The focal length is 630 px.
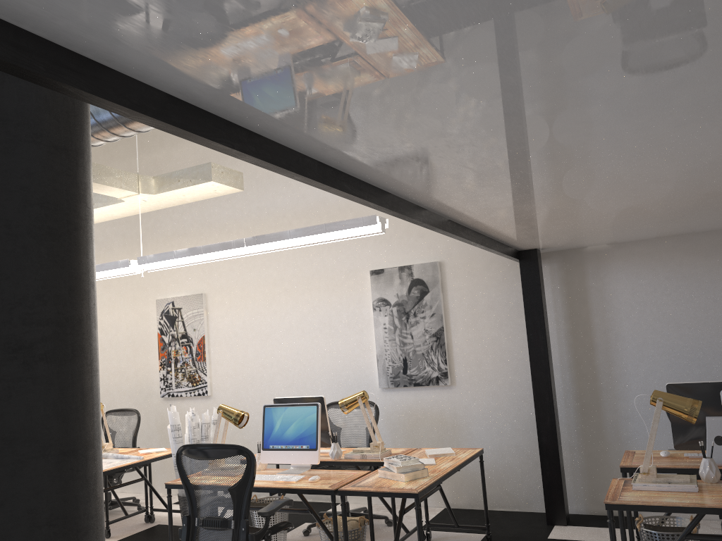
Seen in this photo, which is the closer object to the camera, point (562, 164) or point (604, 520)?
point (562, 164)

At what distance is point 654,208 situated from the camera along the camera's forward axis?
3.87m

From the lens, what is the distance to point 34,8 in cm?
120

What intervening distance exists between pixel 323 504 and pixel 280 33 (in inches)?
226

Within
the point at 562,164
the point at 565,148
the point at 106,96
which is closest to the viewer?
the point at 106,96

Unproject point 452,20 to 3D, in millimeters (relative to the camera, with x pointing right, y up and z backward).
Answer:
(200, 571, -1371)

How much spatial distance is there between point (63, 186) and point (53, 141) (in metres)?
0.16

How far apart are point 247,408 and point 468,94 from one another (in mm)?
5749

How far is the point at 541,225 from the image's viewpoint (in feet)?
13.6

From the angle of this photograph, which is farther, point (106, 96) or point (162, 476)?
point (162, 476)

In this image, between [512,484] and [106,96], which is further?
[512,484]

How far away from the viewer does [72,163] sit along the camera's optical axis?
2234mm

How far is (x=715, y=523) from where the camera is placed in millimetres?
4830

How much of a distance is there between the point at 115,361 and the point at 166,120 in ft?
22.8

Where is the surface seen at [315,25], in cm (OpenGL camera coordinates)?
(-10, 55, -135)

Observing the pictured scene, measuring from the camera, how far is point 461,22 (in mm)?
1387

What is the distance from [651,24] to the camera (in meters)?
1.46

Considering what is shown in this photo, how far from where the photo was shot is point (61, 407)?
2.08 m

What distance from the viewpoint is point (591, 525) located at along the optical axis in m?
5.03

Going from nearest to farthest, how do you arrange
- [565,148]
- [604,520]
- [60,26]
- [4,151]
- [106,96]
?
[60,26]
[106,96]
[4,151]
[565,148]
[604,520]

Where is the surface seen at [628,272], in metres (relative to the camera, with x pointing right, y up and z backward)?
(2.27, 0.07, -5.30)

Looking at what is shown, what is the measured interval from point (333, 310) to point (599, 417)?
276 centimetres

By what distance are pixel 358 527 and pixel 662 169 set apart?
9.47ft
